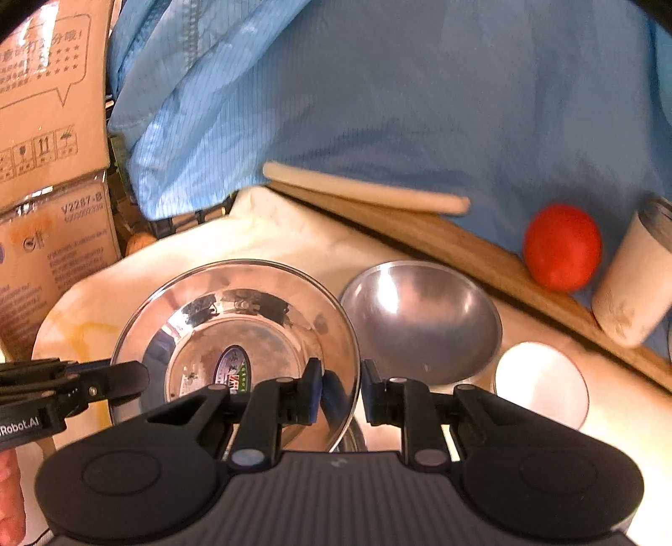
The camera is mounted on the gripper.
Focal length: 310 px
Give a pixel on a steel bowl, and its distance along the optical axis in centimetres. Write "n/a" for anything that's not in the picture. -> x=424, y=324, 25 cm
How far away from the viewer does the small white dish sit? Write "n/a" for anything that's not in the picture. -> 21 cm.
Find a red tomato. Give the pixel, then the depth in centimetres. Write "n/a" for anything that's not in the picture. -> x=563, y=248, 19 cm
